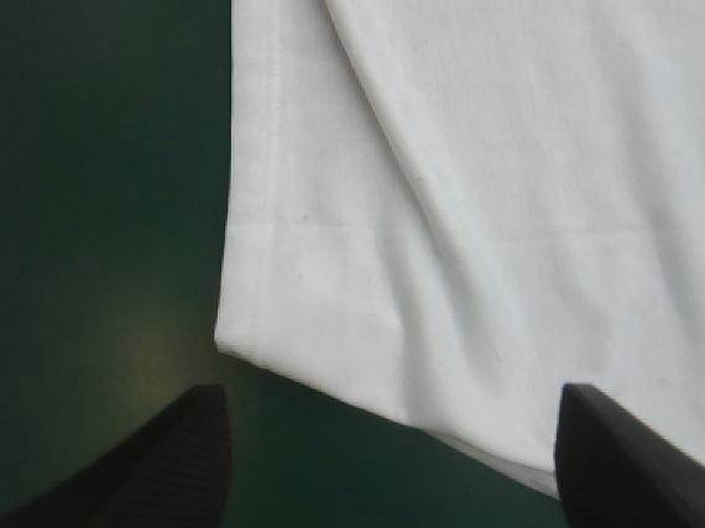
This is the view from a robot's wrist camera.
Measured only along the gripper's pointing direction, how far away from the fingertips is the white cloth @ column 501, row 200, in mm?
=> 171
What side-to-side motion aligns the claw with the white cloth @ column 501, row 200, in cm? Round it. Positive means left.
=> -5
